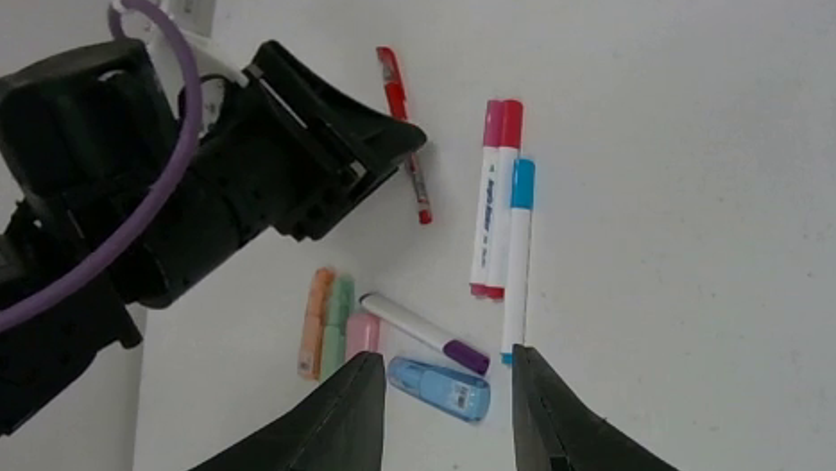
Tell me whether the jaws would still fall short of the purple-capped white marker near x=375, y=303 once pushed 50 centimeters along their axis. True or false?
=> False
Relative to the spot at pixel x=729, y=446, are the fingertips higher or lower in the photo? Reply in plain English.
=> In the photo, the fingertips appear higher than the spot at pixel x=729, y=446.
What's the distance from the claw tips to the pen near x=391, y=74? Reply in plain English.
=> The distance from the fingertips to the pen near x=391, y=74 is 41 centimeters.
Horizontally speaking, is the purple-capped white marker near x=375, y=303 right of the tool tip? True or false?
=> False
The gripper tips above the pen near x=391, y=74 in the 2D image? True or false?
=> False.
